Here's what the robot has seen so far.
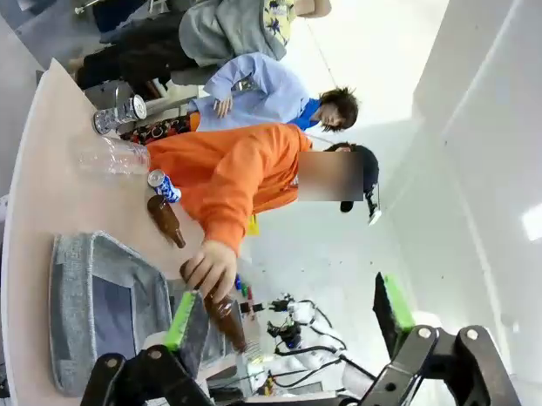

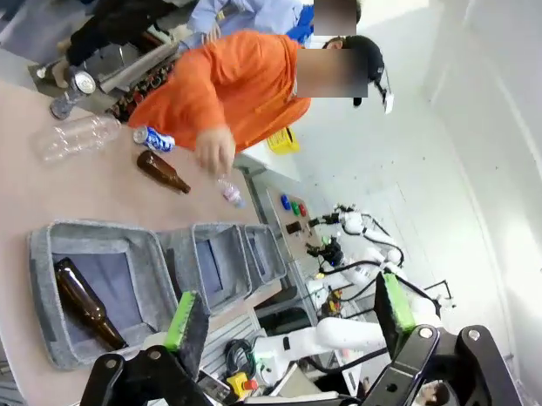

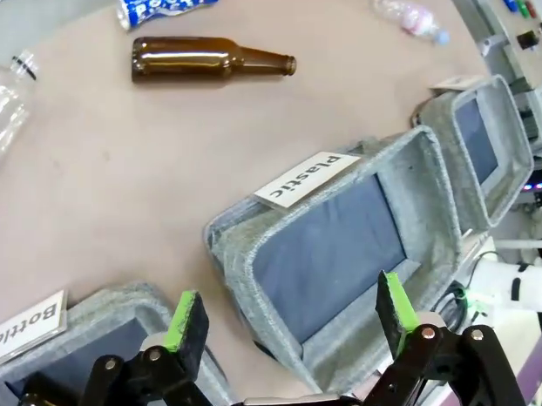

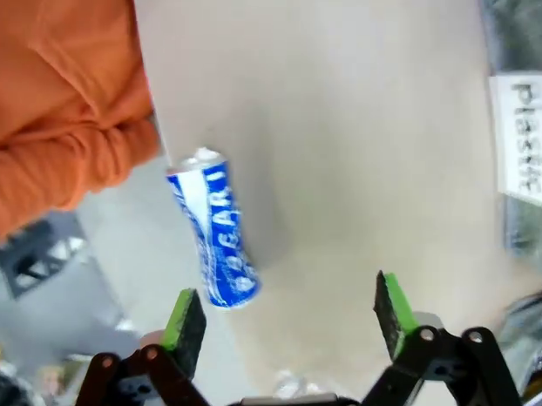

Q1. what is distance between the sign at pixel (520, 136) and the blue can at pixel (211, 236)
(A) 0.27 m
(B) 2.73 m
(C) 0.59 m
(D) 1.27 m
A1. A

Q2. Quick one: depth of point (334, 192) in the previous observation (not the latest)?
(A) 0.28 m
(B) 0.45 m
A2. A

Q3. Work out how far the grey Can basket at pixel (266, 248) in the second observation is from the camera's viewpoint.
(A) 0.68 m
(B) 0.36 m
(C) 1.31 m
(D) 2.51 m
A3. C

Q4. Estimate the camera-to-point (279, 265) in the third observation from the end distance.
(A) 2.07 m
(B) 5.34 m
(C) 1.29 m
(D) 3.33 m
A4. C

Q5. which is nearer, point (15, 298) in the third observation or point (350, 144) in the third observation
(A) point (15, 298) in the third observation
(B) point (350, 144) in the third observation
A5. A

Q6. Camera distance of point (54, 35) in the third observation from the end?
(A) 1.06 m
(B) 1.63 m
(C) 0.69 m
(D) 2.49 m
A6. B

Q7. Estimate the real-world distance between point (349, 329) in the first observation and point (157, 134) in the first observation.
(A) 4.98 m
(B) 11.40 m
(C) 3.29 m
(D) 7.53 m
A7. C

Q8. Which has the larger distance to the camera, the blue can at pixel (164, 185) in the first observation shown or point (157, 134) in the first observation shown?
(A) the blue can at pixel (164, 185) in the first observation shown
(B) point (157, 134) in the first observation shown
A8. B

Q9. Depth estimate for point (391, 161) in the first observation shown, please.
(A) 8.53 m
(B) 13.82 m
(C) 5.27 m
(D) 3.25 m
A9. D

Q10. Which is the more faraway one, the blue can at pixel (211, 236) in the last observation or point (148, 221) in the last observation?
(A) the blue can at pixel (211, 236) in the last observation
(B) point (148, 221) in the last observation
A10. B

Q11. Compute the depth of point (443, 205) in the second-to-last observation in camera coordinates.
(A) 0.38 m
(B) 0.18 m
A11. A

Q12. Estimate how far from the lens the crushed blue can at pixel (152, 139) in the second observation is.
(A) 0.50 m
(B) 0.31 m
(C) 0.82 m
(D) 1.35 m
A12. C

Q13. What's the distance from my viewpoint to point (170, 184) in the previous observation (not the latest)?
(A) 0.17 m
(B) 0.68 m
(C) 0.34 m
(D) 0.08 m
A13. C

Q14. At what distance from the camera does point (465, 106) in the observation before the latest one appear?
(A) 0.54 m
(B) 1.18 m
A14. A

